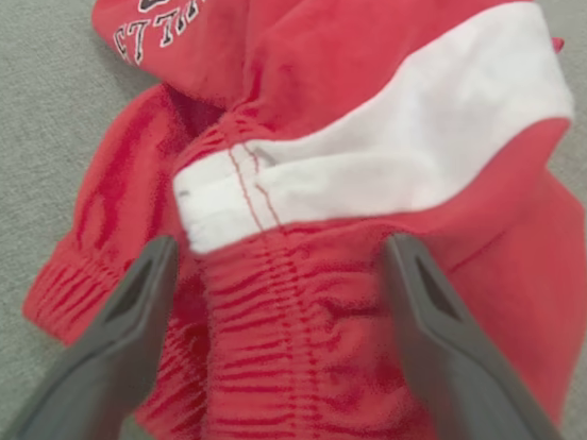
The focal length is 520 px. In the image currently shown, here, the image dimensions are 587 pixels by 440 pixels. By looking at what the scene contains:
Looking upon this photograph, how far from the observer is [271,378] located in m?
0.104

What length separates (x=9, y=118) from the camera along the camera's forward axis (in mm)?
193

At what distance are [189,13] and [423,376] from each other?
0.157 meters

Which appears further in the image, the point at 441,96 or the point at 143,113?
the point at 143,113

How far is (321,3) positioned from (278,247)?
69mm

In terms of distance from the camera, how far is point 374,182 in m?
0.120

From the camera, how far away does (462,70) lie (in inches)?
5.08

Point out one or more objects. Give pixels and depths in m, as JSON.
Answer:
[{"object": "gathered waistband", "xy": [285, 365], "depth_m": 0.104}, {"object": "garment", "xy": [340, 185], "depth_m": 0.118}]

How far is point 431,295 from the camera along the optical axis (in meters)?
0.093

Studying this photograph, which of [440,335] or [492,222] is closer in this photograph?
[440,335]

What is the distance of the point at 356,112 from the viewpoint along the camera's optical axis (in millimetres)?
125

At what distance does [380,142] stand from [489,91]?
0.030 meters

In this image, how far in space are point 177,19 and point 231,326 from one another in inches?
5.21

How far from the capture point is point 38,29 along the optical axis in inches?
9.57

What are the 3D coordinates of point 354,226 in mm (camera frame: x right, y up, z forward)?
(14, -2, 115)

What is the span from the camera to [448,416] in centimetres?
7.5

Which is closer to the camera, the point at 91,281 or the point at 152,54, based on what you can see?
the point at 91,281

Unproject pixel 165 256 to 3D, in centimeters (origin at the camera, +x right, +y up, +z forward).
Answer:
(-2.5, -0.7, 10.0)
